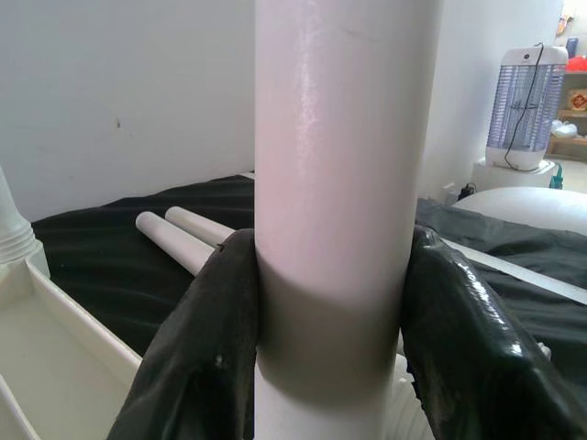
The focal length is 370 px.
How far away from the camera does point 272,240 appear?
0.074m

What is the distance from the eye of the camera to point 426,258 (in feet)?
0.241

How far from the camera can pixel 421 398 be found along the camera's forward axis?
7.0cm

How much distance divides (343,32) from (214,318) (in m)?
0.052

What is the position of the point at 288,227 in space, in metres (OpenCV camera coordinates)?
(-0.001, 0.002, 0.071)

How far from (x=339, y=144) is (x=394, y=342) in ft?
0.151

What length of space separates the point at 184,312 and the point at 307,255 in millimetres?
24

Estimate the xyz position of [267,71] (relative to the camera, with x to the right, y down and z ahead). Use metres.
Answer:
(-0.005, -0.027, 0.070)

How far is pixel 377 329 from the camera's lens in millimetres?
75

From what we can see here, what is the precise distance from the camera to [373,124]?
2.53 inches

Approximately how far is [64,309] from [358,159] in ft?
0.892

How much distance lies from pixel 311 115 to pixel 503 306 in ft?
0.153

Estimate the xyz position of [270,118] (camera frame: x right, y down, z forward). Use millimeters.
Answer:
(-4, -19, 71)

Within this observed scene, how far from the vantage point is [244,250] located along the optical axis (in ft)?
0.256

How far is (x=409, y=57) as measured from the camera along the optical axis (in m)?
0.063

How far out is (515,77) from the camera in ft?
3.670

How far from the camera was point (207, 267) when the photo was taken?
0.074m

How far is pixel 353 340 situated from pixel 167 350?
0.118 feet
